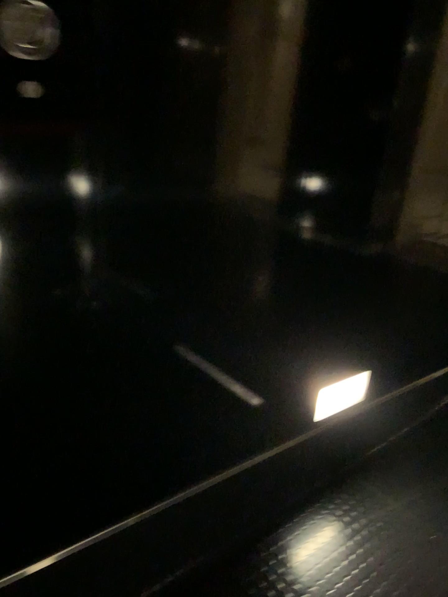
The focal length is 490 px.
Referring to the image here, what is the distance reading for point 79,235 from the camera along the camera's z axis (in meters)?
0.82

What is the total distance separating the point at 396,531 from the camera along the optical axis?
1.50 m

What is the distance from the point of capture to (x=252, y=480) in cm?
144

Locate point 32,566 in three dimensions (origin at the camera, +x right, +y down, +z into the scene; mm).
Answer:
(-387, 559, 1003)

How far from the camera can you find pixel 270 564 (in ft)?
4.46

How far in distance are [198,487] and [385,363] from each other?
85cm

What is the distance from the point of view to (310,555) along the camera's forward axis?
4.59 ft

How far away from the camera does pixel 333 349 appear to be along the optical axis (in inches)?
59.1

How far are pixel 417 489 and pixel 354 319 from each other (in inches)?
26.1

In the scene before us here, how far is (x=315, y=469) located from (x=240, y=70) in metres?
1.28

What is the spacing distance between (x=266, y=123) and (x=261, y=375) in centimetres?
64

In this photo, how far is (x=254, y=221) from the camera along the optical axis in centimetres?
108

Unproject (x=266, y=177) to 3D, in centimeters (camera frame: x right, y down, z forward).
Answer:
(9, -25, 106)

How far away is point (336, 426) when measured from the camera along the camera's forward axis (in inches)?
66.6

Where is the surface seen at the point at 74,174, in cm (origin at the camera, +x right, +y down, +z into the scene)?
(-24, -19, 78)

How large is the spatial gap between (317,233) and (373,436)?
101 centimetres

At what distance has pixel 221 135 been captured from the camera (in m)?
0.95
